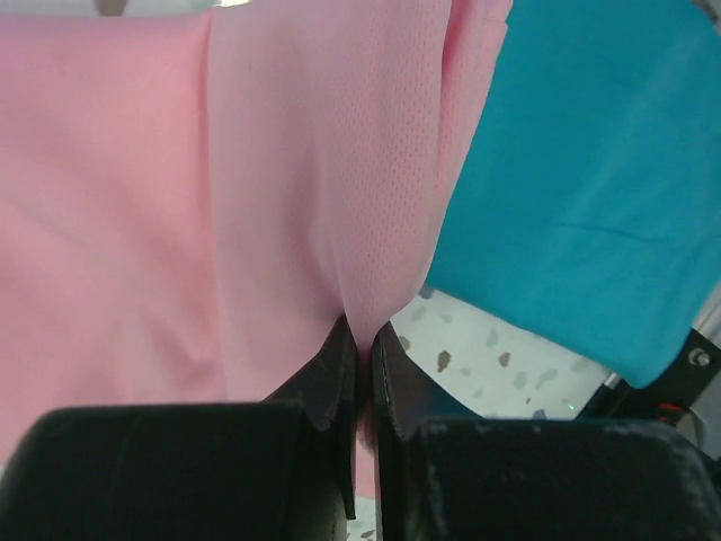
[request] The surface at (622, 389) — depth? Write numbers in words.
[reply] thirty-three centimetres
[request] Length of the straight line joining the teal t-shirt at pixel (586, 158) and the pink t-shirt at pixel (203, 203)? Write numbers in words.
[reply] nineteen centimetres
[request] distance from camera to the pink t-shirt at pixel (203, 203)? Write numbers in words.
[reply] nineteen centimetres
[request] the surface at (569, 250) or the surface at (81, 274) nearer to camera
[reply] the surface at (81, 274)
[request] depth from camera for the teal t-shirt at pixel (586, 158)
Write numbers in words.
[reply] twenty-three centimetres
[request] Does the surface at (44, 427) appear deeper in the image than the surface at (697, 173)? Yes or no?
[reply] no
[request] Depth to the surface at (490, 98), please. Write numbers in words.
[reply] twenty-one centimetres
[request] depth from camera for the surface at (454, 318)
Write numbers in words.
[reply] twenty-seven centimetres
